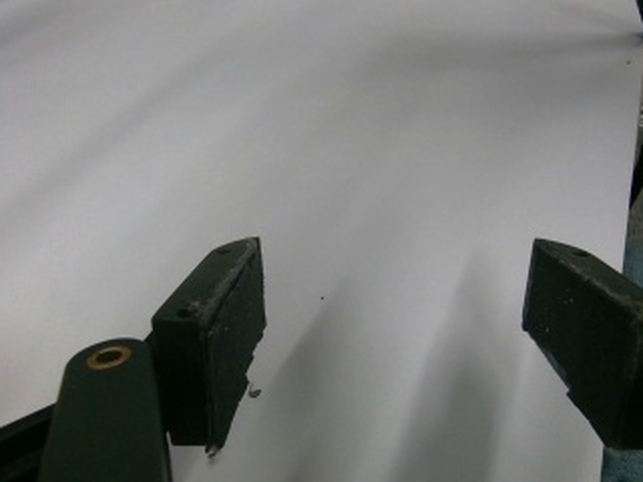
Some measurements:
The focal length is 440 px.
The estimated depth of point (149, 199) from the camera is 15.0 cm.
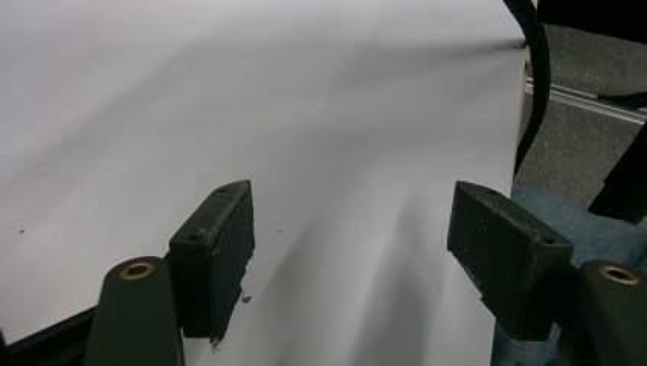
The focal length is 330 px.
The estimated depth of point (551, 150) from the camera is 96.8 cm.
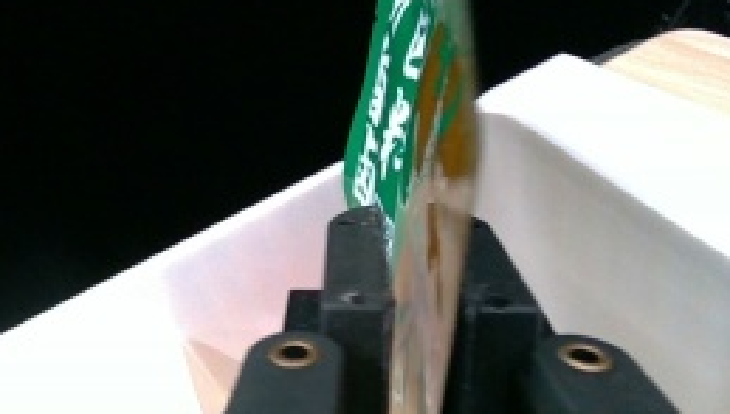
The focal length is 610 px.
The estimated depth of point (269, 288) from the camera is 23.5 cm.
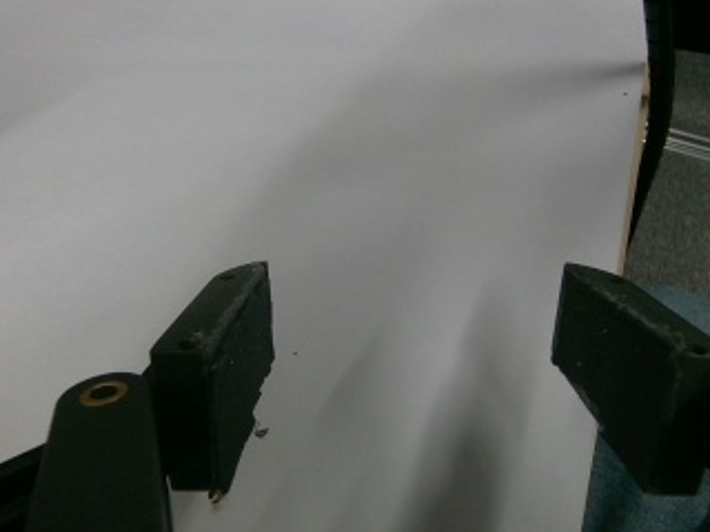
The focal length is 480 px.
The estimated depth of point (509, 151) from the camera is 18.4 cm.
